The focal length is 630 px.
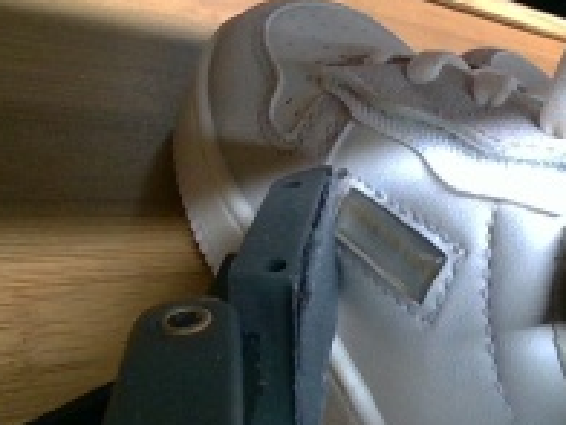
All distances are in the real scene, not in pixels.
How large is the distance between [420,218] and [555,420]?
0.110 ft

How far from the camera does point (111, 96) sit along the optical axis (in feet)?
0.529

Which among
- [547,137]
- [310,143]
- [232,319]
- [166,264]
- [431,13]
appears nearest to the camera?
[232,319]

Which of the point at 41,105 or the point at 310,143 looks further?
the point at 41,105

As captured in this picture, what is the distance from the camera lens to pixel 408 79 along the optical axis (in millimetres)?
110

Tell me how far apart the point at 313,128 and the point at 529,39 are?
255 mm

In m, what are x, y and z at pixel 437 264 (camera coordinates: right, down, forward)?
(0.022, 0.007, 0.088)

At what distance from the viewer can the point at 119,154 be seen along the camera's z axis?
0.497 ft

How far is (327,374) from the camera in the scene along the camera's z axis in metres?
0.095

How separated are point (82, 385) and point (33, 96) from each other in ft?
0.230

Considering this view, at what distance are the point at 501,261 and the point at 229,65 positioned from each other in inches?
3.08

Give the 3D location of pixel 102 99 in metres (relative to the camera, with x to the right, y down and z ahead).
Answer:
(-0.043, -0.027, 0.160)

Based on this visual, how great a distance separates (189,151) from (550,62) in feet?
0.818

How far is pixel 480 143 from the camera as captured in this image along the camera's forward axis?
91 millimetres

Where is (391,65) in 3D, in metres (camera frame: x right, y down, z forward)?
(0.021, -0.029, 0.119)

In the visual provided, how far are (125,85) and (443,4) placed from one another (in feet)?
0.618

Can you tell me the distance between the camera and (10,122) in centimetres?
14.4

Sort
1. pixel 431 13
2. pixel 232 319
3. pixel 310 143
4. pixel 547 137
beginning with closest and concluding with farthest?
pixel 232 319, pixel 547 137, pixel 310 143, pixel 431 13

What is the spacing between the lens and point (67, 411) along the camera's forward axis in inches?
2.80

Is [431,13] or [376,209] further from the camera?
[431,13]

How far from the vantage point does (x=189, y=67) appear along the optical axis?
0.182 m

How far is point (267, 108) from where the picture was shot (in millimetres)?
126

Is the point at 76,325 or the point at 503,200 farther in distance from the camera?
the point at 76,325
